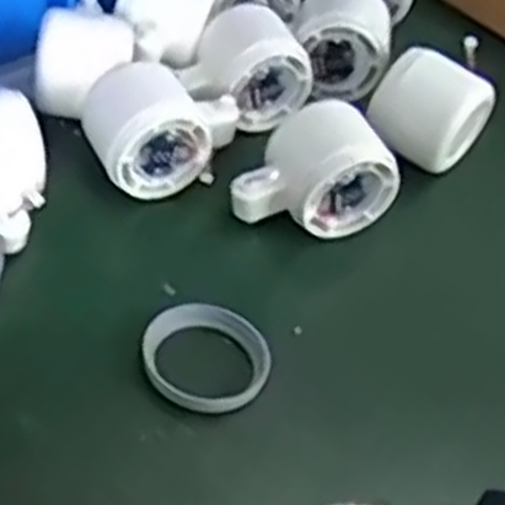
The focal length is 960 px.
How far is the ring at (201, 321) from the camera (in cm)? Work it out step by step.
Edges: (141, 358), (271, 358)
True size ≈ 6.2 cm
Size in pixels = 271 - 141 = 130 px
Depth = focal length × true size / size in pixels = 960 × 6.2 / 130 = 45.8 cm
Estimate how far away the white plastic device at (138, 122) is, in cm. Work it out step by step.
Edges: (108, 71), (181, 190)
True size ≈ 7.7 cm
Size in pixels = √((181 - 108)² + (190 - 71)²) = 140 px
Depth = focal length × true size / size in pixels = 960 × 7.7 / 140 = 52.8 cm
